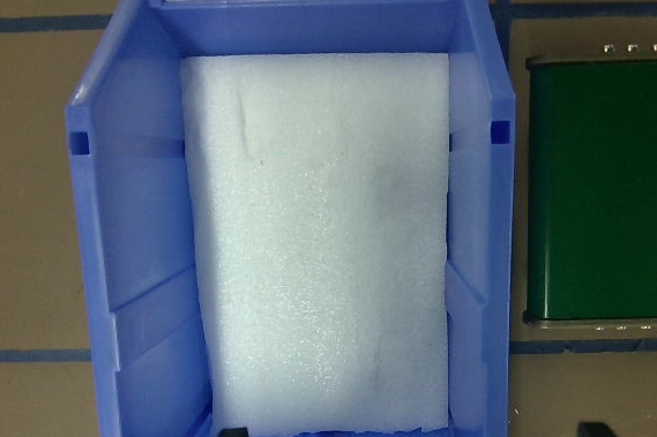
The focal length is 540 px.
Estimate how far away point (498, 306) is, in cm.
25.5
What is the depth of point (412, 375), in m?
0.367
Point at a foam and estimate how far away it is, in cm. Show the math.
Position in the image: (319, 151)
Edge pixels: (314, 54), (322, 429)
Apparent size = sqrt((322 - 314)**2 + (429 - 54)**2) = 375 px
True size ~ 25.2 cm
Depth = focal length * true size / apparent size = 540 * 25.2 / 375 = 36.3 cm
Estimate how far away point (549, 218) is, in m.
0.314
